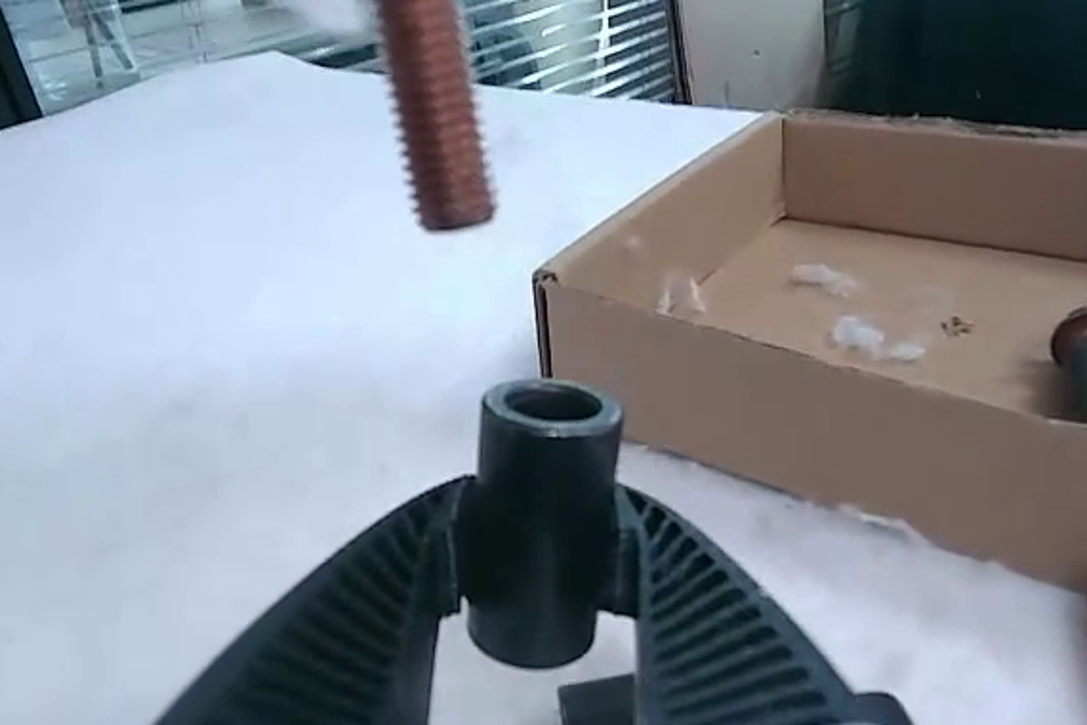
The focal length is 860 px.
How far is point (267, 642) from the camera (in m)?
0.09
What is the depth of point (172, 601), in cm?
20.3
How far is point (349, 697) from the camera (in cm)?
8.7
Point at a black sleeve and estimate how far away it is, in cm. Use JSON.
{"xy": [546, 582], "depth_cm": 12.2}
